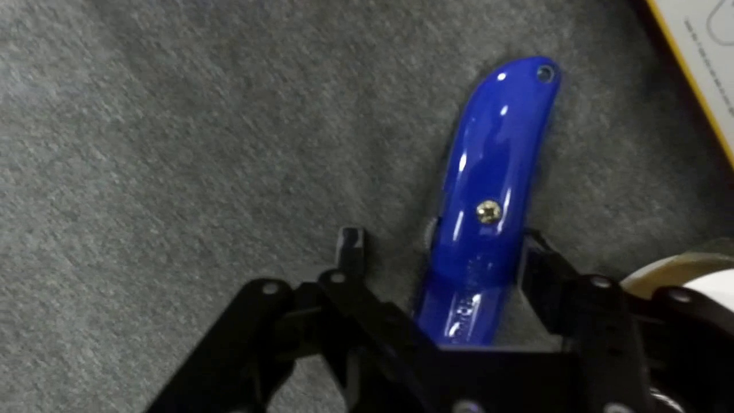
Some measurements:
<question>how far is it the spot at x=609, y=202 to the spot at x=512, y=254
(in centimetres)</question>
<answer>4.4 centimetres.</answer>
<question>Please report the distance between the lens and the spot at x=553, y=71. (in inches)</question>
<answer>5.9 inches.</answer>
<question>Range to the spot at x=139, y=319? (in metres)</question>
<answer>0.170 metres.</answer>
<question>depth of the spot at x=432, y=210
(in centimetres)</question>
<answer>16.4 centimetres.</answer>
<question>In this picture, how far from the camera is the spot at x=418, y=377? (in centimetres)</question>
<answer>7.6 centimetres.</answer>
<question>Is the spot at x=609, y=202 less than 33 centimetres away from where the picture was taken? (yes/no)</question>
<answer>Yes.</answer>
